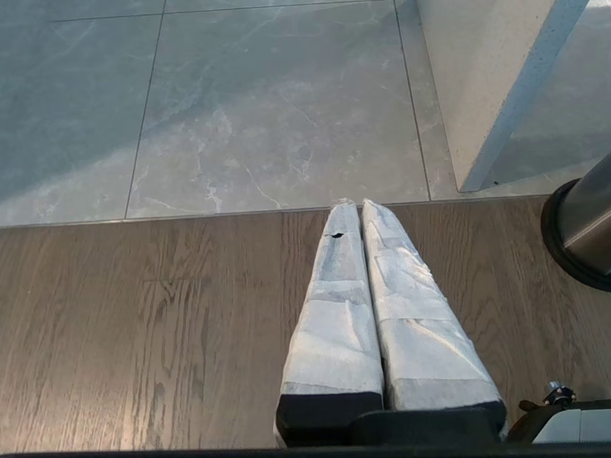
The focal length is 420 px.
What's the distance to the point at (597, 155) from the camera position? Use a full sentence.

The camera depth at the point at (597, 155) is 83.3 cm.

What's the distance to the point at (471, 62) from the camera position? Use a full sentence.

The camera depth at the point at (471, 62) is 69.8 cm.

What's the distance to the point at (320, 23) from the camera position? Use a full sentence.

The camera depth at the point at (320, 23) is 107.5 cm.

